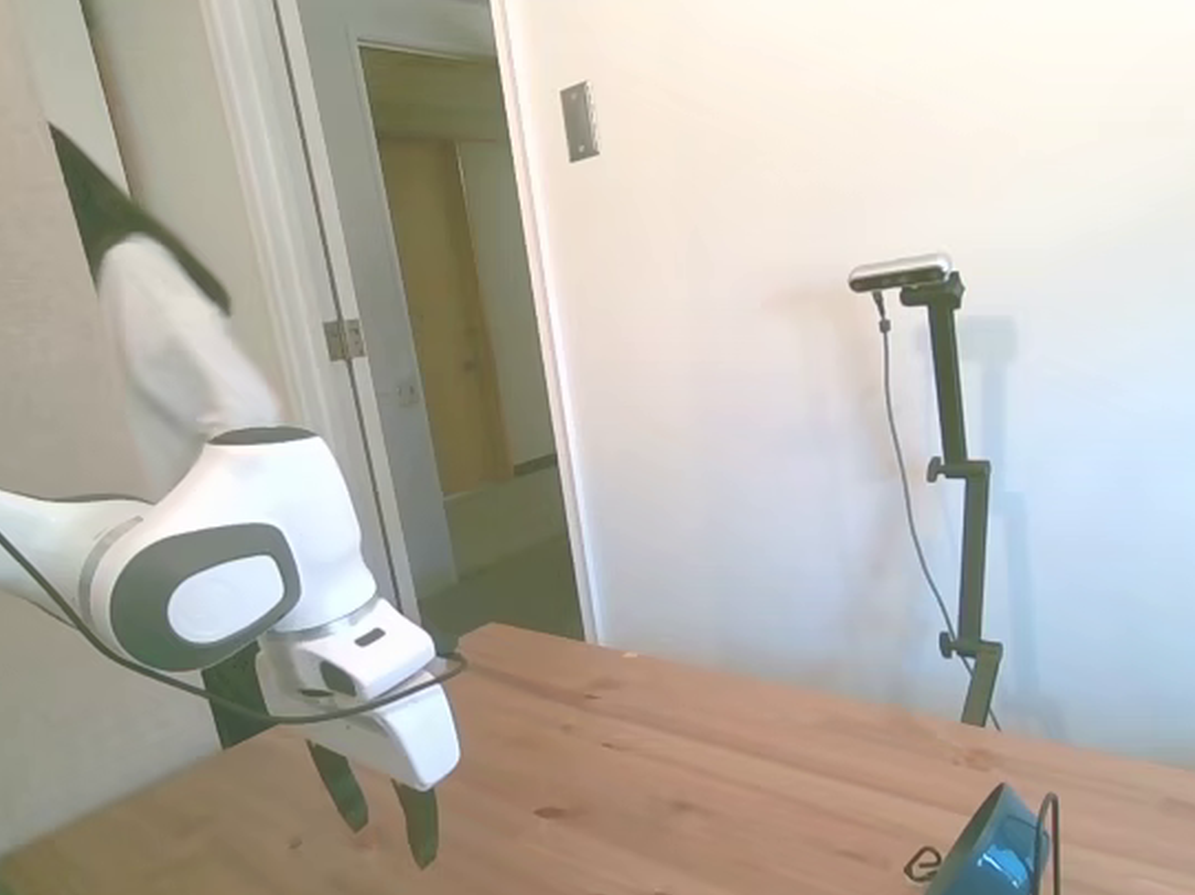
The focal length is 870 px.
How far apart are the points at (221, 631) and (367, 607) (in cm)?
11.1
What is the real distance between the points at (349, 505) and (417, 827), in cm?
25.2
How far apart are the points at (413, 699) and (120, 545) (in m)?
0.205
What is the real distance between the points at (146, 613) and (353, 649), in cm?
13.6
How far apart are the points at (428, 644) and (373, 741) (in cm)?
8.6
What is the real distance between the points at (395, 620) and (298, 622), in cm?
6.7
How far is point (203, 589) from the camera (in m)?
0.512
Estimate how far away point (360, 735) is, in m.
0.634
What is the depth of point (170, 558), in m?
0.504
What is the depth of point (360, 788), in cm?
72.8
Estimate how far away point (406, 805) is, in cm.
64.6
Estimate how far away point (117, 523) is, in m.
0.551
